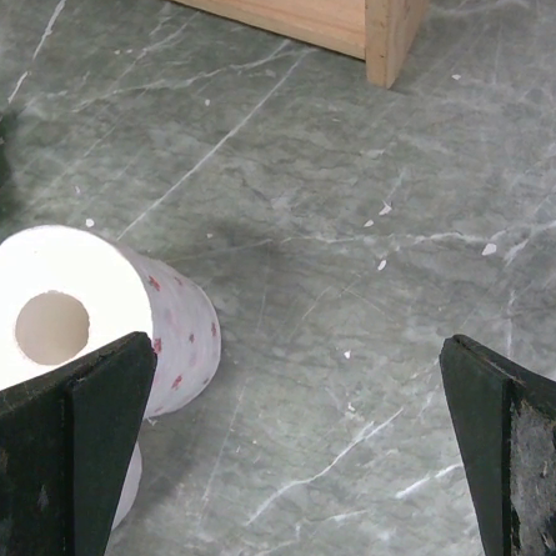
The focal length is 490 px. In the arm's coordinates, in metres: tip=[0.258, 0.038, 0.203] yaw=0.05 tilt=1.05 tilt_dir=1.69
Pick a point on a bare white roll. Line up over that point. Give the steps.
Bare white roll: at (58, 292)
Spot straight below the gripper: (345, 352)
Gap right in the image ≈ -0.140 m
Gap up in the image ≈ 0.027 m
Image right, in the arm's axes = (cos(yaw), sin(yaw)) = (cos(0.05), sin(0.05)) = (0.999, 0.050)
Image up, in the arm's axes = (-sin(yaw), cos(yaw)) = (-0.050, 0.999)
Move = gap right × image right + gap up × image up = -0.140 × (0.999, 0.050) + 0.027 × (-0.050, 0.999) = (-0.141, 0.020) m
Target = tip + move = (0.258, 0.038) + (-0.141, 0.020) = (0.117, 0.058) m
Length of the move = √((-0.141)² + 0.020²) = 0.142 m
Lined up already (within 0.02 m)? 0.142 ≥ 0.02, so no
